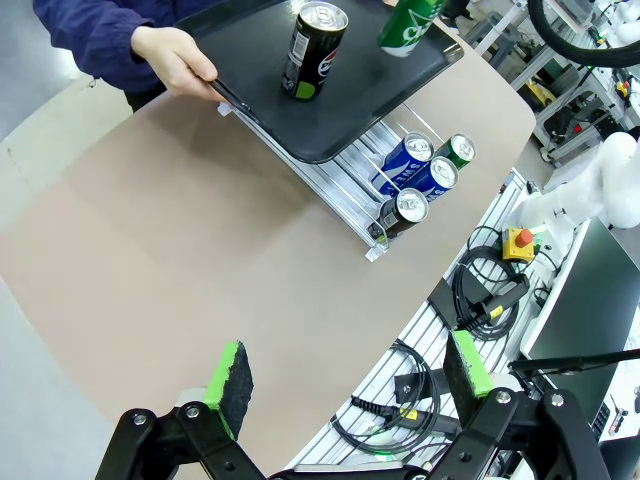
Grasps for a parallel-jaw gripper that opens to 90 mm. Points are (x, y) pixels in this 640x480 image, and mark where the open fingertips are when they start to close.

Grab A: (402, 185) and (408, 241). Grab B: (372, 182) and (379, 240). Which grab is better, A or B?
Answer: A

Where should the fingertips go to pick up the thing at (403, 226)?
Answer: [[400, 187], [405, 238]]

